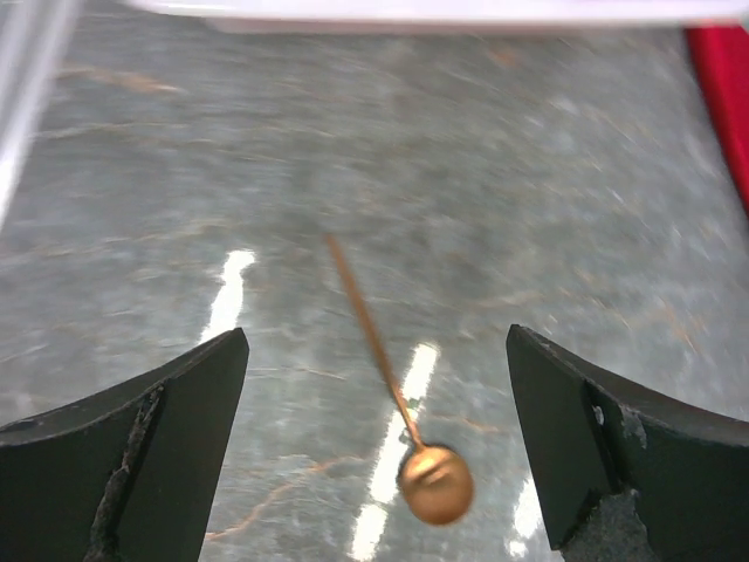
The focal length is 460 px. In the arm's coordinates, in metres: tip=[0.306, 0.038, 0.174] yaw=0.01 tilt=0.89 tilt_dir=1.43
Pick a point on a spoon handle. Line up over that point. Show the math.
Spoon handle: pixel (349, 283)
Where the gripper would land: (334, 309)
Error right in the picture ~ 0.010 m
Error up in the picture ~ 0.017 m
Picture right, in the arm's axes = (cos(yaw), sin(yaw)) = (cos(0.01), sin(0.01)) = (1.000, 0.010)
Picture up, in the arm's axes = (-sin(yaw), cos(yaw)) = (-0.010, 1.000)
Move = error right * picture right + error up * picture up = 0.010 * (1.000, 0.010) + 0.017 * (-0.010, 1.000) = (0.010, 0.017) m
New position = tip + move = (0.306, 0.038) + (0.010, 0.017) = (0.316, 0.055) m
Distance to move = sqrt(0.010**2 + 0.017**2) = 0.01972 m
Lined up already (within 0.02 m)? 0.01972 < 0.02, so yes
